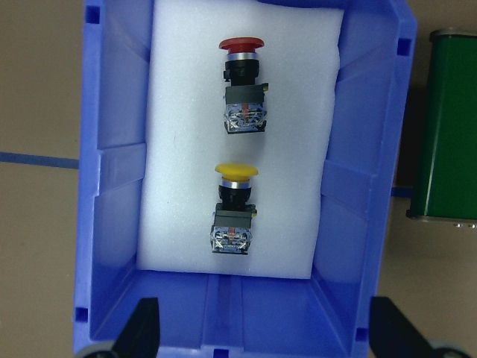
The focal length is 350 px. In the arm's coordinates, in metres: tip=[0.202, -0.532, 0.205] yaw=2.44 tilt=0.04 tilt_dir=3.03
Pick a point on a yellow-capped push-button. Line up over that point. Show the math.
Yellow-capped push-button: at (235, 211)
Spot straight below the gripper: (250, 230)
Error right in the picture ≈ -0.013 m
Error up in the picture ≈ 0.018 m
Picture right, in the arm's axes = (cos(yaw), sin(yaw)) = (cos(2.44), sin(2.44)) = (-0.764, 0.645)
Picture up, in the arm's axes = (-sin(yaw), cos(yaw)) = (-0.645, -0.764)
Move = error right * picture right + error up * picture up = -0.013 * (-0.764, 0.645) + 0.018 * (-0.645, -0.764) = (-0.002, -0.022) m
Target = tip + move = (0.202, -0.532) + (-0.002, -0.022) = (0.200, -0.554) m
Distance to move = sqrt((-0.002)^2 + (-0.022)^2) = 0.022 m
Lined up to begin with (within 0.02 m)? 0.022 >= 0.02, so no
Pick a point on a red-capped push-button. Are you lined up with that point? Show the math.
Red-capped push-button: at (243, 83)
Spot straight below the gripper: (250, 230)
Error right in the picture ≈ -0.004 m
Error up in the picture ≈ 0.127 m
Picture right, in the arm's axes = (cos(yaw), sin(yaw)) = (cos(2.44), sin(2.44)) = (-0.764, 0.645)
Picture up, in the arm's axes = (-sin(yaw), cos(yaw)) = (-0.645, -0.764)
Move = error right * picture right + error up * picture up = -0.004 * (-0.764, 0.645) + 0.127 * (-0.645, -0.764) = (-0.079, -0.100) m
Target = tip + move = (0.202, -0.532) + (-0.079, -0.100) = (0.123, -0.632) m
Distance to move = sqrt((-0.079)^2 + (-0.100)^2) = 0.127 m
Lined up (within 0.02 m)? 0.127 >= 0.02, so no
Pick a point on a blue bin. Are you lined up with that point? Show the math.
Blue bin: at (112, 224)
Spot straight below the gripper: (250, 230)
Error right in the picture ≈ -0.105 m
Error up in the picture ≈ 0.017 m
Picture right, in the arm's axes = (cos(yaw), sin(yaw)) = (cos(2.44), sin(2.44)) = (-0.764, 0.645)
Picture up, in the arm's axes = (-sin(yaw), cos(yaw)) = (-0.645, -0.764)
Move = error right * picture right + error up * picture up = -0.105 * (-0.764, 0.645) + 0.017 * (-0.645, -0.764) = (0.069, -0.081) m
Target = tip + move = (0.202, -0.532) + (0.069, -0.081) = (0.271, -0.613) m
Distance to move = sqrt(0.069^2 + (-0.081)^2) = 0.106 m
Lined up (within 0.02 m)? 0.106 >= 0.02, so no
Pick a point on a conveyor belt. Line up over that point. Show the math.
Conveyor belt: at (447, 112)
Spot straight below the gripper: (250, 230)
Error right in the picture ≈ 0.166 m
Error up in the picture ≈ 0.098 m
Picture right, in the arm's axes = (cos(yaw), sin(yaw)) = (cos(2.44), sin(2.44)) = (-0.764, 0.645)
Picture up, in the arm's axes = (-sin(yaw), cos(yaw)) = (-0.645, -0.764)
Move = error right * picture right + error up * picture up = 0.166 * (-0.764, 0.645) + 0.098 * (-0.645, -0.764) = (-0.190, 0.032) m
Target = tip + move = (0.202, -0.532) + (-0.190, 0.032) = (0.012, -0.500) m
Distance to move = sqrt((-0.190)^2 + 0.032^2) = 0.193 m
Lined up to begin with (within 0.02 m)? 0.193 >= 0.02, so no
